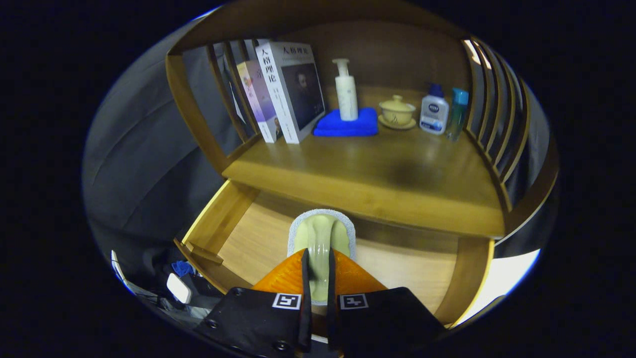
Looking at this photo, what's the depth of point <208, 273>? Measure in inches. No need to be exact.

7 inches

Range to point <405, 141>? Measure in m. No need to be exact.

0.28 metres

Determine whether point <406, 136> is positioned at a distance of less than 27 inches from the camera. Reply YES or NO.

YES

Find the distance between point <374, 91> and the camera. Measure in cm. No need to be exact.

35 centimetres

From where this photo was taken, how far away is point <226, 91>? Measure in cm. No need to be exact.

27 centimetres

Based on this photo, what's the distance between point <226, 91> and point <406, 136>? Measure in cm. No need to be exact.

40 centimetres

